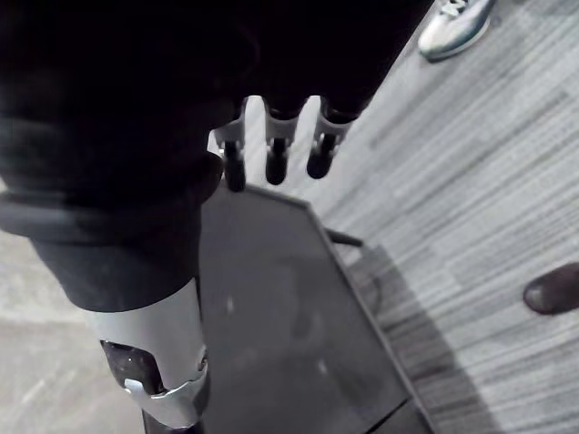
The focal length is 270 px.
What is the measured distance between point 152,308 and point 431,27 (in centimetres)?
79.7

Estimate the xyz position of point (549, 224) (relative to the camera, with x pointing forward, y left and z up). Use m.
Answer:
(0.503, -0.464, -0.013)

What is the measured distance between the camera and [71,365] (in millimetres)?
252

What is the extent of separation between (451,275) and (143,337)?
64.7cm

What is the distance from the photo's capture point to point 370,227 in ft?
2.39

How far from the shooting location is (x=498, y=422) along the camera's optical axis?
0.50 meters

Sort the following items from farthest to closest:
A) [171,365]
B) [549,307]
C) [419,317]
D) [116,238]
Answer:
[419,317] > [549,307] > [171,365] > [116,238]

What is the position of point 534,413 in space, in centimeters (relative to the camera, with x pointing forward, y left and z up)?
(47.1, -42.9, -34.4)

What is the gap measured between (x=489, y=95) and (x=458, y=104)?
56 millimetres

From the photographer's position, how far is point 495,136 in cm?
57.9

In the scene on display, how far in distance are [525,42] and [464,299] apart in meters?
0.53

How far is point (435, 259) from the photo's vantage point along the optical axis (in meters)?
0.61

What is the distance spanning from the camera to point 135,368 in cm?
6.8

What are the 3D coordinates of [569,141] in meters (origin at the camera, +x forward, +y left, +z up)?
(0.502, -0.498, 0.134)

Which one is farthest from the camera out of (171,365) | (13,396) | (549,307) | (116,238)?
(549,307)

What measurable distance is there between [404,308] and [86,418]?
0.61m

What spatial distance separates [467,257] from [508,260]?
0.214 feet

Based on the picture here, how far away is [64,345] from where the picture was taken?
0.848 ft

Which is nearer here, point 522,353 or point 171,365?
point 171,365

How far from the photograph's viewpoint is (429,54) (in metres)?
0.66

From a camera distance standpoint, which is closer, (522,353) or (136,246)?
(136,246)

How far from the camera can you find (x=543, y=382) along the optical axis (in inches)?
18.56
